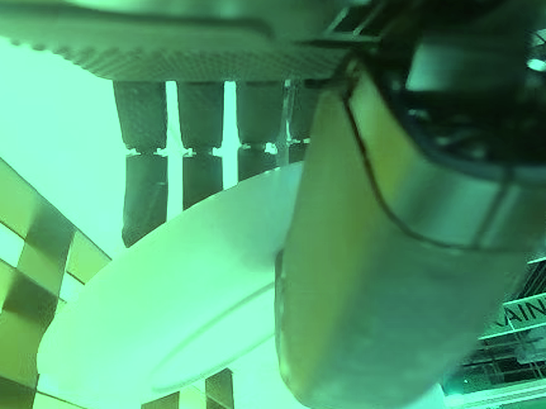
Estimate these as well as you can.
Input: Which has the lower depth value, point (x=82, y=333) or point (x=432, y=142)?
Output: That would be point (x=432, y=142).
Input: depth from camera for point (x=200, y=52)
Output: Its depth is about 49mm.
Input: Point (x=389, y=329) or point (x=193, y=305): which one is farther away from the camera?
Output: My answer is point (x=193, y=305).
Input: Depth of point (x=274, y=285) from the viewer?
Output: 76mm or so.
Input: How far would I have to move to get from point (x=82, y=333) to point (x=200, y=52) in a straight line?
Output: About 67mm, straight-line.
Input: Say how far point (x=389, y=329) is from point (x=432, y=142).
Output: I'd say 31mm.
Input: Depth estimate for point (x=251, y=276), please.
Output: It's roughly 77mm from the lens.
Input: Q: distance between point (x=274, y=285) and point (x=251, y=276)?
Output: Somewhere around 5mm.
